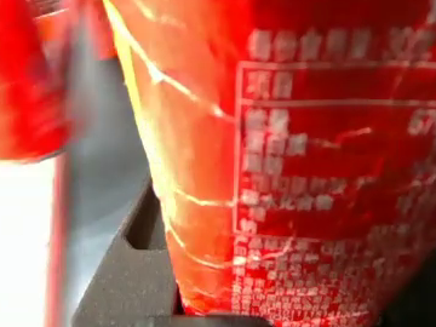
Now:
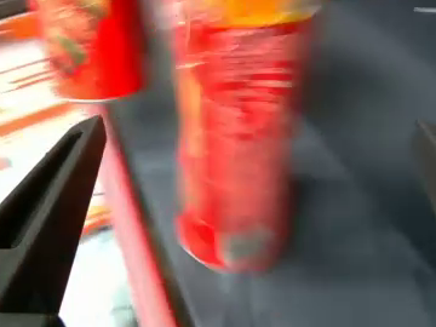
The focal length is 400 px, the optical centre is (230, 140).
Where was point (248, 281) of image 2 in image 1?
out of view
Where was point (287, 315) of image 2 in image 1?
out of view
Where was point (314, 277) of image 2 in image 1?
out of view
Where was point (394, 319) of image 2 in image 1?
out of view
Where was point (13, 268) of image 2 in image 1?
on the gripper
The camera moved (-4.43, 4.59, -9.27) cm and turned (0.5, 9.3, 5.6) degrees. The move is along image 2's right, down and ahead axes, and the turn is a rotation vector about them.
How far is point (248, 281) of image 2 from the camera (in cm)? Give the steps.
In image 1: out of view, so can't triangulate
Depth by eye ≈ 24.4 cm
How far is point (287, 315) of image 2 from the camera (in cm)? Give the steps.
In image 1: out of view, so can't triangulate
Depth by eye ≈ 23.0 cm
